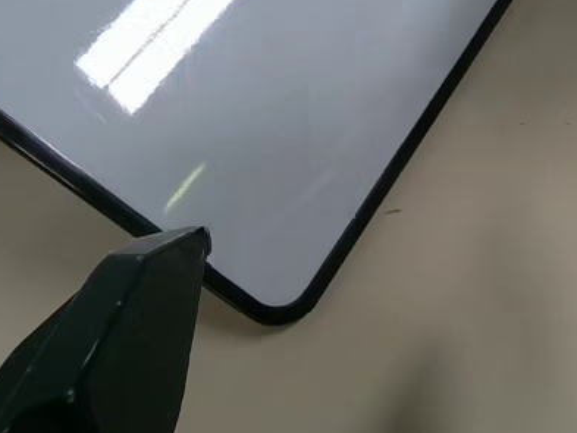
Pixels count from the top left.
the surface at (x=222, y=175) depth estimate - 14.9 cm.
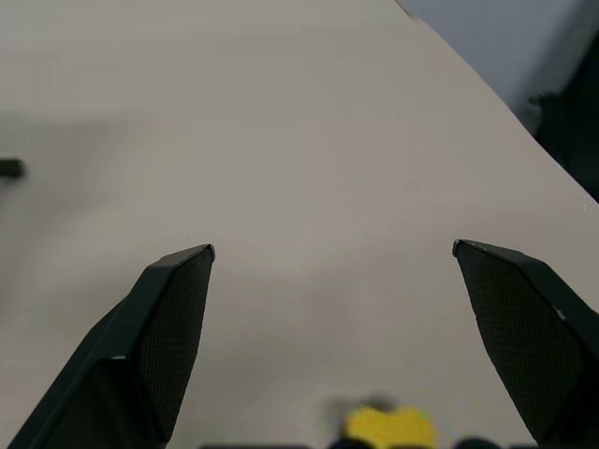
the surface at (x=21, y=175) depth estimate - 24.2 cm.
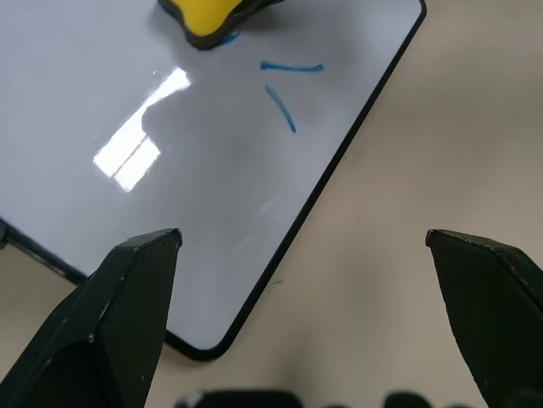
the surface at (x=178, y=196) depth estimate - 16.2 cm.
